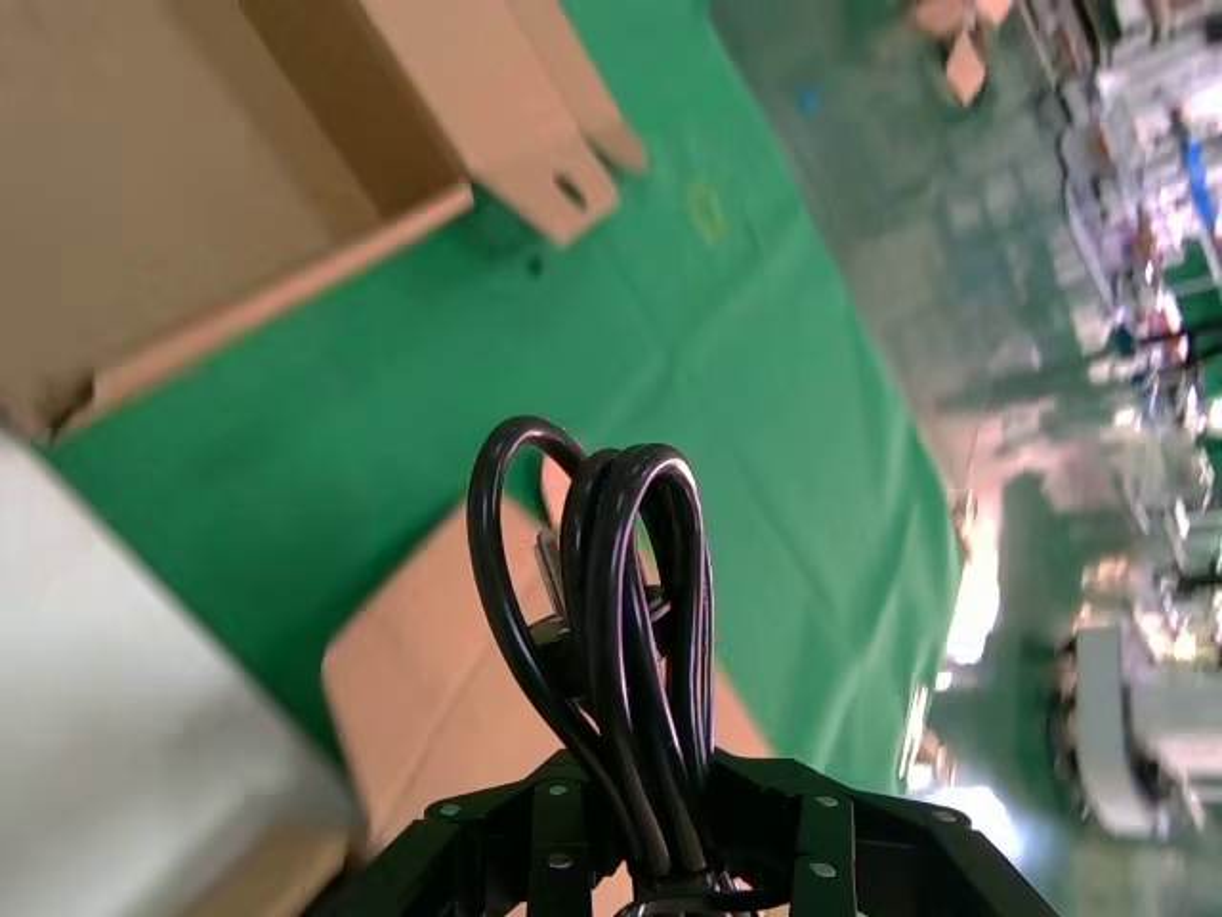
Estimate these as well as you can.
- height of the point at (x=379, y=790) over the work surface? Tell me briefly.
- Its height is 5.3 cm.
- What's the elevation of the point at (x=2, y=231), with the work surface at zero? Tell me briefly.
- Its height is 0.0 cm.
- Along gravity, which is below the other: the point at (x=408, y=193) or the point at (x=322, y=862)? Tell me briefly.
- The point at (x=408, y=193) is lower.
